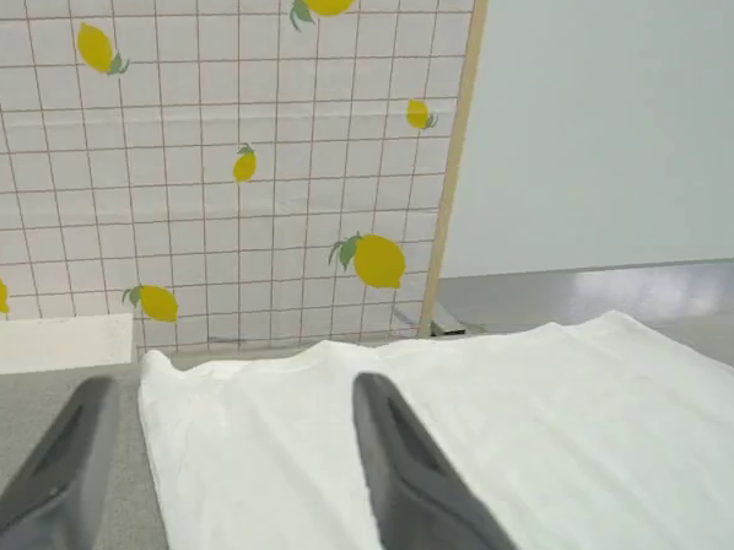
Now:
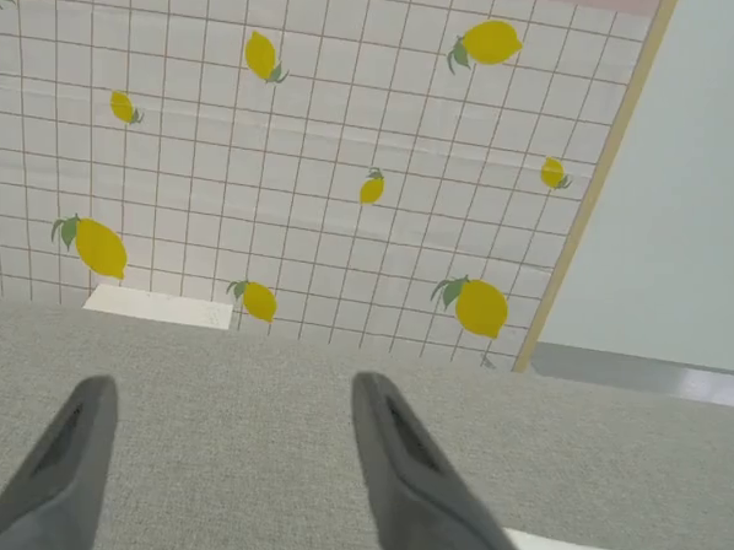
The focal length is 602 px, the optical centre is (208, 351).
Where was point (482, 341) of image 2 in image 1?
[387, 293]
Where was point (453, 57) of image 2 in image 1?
[295, 14]
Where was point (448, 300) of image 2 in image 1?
[345, 260]
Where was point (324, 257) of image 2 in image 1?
[213, 244]
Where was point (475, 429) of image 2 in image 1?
hidden
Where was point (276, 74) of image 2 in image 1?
[117, 64]
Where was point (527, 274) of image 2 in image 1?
[415, 219]
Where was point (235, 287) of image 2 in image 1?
[129, 295]
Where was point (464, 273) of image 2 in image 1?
[355, 230]
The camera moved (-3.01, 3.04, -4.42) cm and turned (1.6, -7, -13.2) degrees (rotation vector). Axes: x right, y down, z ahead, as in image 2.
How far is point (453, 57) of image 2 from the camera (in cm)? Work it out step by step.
In image 1: (295, 14)
Lens distortion: small
Corrected for the turn = (295, 14) rotated by (-1.6, 7, 13.2) degrees = (444, 63)
Disparity in x = 444 - 453 = -9 px, too small to triangulate
Estimated depth ≈ 75.4 cm
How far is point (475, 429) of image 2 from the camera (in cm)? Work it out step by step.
In image 1: hidden, so can't triangulate
Estimated depth ≈ 35.1 cm
